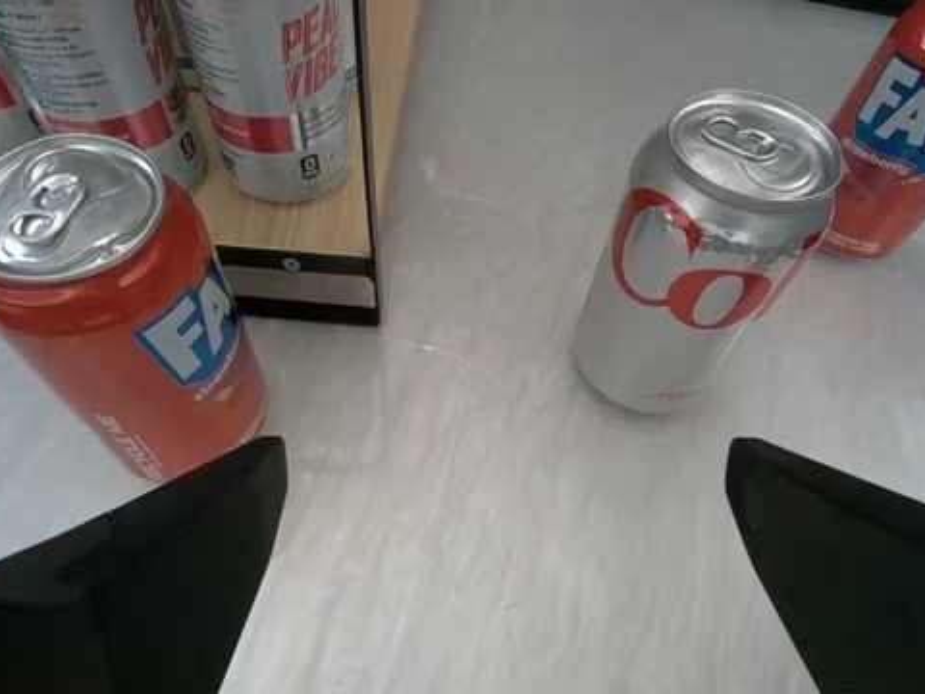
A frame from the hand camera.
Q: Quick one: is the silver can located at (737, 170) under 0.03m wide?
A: no
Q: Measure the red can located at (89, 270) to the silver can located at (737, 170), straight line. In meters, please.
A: Close to 0.182m.
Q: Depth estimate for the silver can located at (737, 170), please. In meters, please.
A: Depth: 0.187m.
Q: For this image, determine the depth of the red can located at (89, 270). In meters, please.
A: Somewhere near 0.153m.
